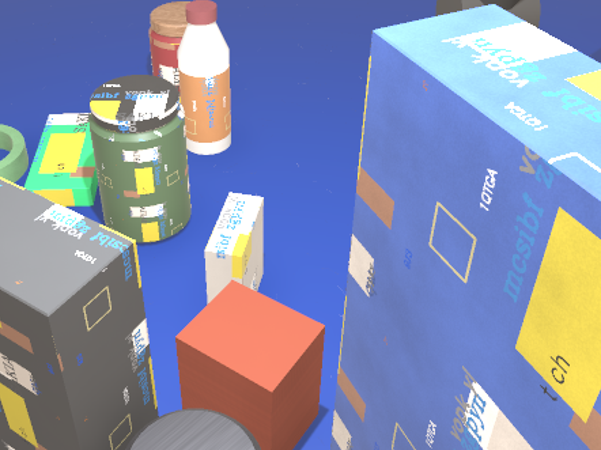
The distance from the camera to the spot at (362, 37) is 98.0 centimetres.
The distance from the camera to the bottle at (204, 80) is 70.3 centimetres.
The distance from the camera to the box at (64, 162) is 70.3 centimetres.
The distance from the camera to the spot at (167, 203) is 62.7 centimetres.
The distance from the camera to the spot at (205, 394) is 47.1 centimetres.
